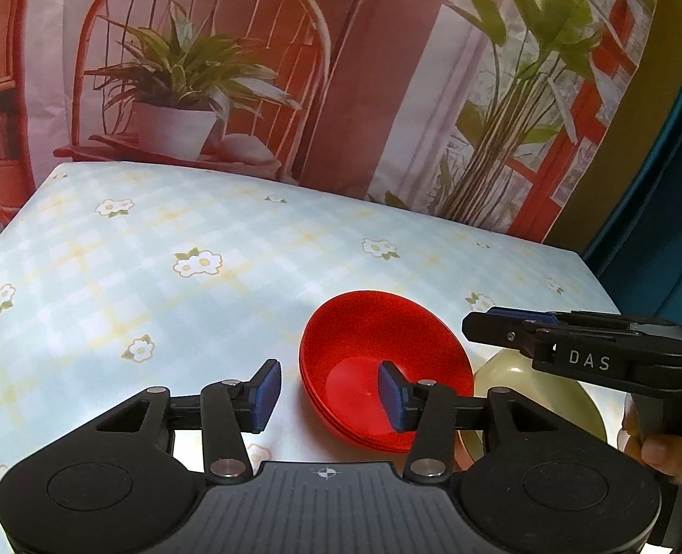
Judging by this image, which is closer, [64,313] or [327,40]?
[64,313]

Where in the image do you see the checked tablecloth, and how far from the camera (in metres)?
(175, 261), 0.283 metres

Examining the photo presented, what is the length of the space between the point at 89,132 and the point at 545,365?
0.663 meters

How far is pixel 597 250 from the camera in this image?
2.290ft

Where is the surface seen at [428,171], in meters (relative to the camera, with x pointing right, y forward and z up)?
(0.145, 0.533, 0.174)

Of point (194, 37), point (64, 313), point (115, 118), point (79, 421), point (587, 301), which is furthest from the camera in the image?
point (587, 301)

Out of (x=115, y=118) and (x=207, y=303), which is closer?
(x=207, y=303)

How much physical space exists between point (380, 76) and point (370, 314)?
36.4cm

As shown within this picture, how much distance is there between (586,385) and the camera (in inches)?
12.65

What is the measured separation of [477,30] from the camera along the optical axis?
0.364 metres

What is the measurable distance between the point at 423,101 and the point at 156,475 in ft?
1.722

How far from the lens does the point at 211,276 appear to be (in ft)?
0.933

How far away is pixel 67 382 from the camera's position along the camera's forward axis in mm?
171

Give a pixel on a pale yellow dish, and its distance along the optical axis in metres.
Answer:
(548, 388), 0.256 metres

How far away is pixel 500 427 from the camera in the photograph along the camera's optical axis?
0.233 feet

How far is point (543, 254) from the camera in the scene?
55.4 cm

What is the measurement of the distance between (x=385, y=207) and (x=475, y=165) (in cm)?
18.6

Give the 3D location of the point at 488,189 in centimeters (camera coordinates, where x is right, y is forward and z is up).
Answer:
(26.2, 55.1, 15.6)

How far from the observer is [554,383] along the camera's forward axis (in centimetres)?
25.5
